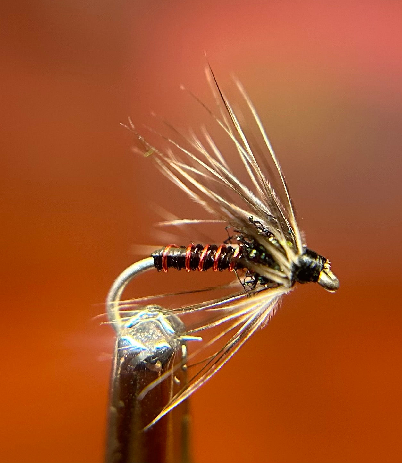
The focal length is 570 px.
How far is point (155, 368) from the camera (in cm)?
2.7
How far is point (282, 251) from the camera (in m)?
0.03
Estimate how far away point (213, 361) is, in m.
0.03
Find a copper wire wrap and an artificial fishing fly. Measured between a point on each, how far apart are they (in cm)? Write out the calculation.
Copper wire wrap: pixel (198, 257), depth: about 2.9 cm
Artificial fishing fly: pixel (244, 250), depth: about 2.9 cm
Difference across the image: about 0.2 cm
Depth difference = 2.9 - 2.9 = 0.0 cm
Distance = sqrt(difference across the image^2 + depth difference^2) = sqrt(0.2^2 + 0.0^2) = 0.2 cm
